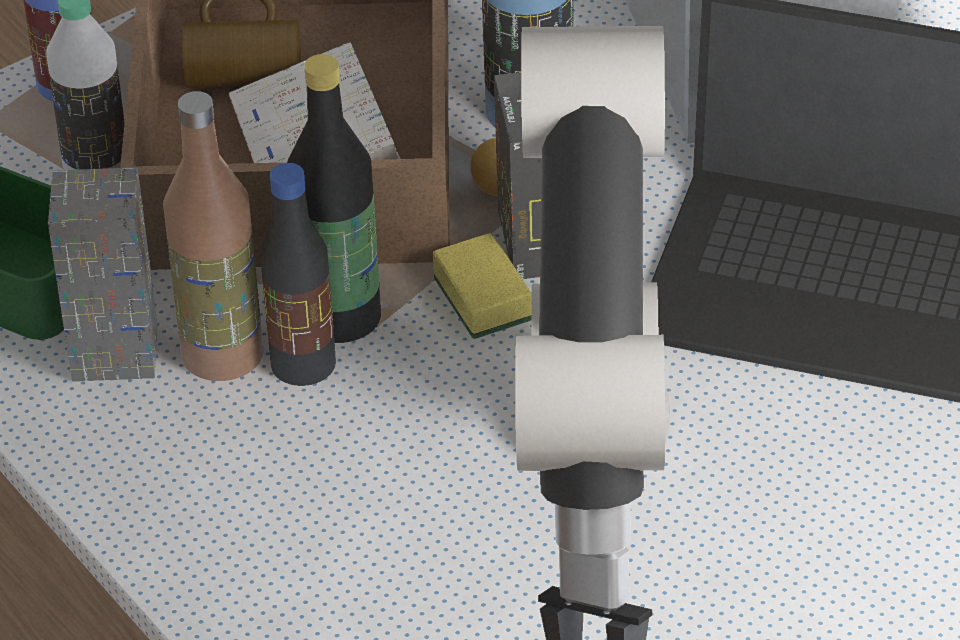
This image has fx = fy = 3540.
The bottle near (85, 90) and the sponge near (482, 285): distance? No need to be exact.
It's about 0.4 meters.
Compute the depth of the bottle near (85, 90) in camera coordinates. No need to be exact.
It's roughly 3.4 meters from the lens.
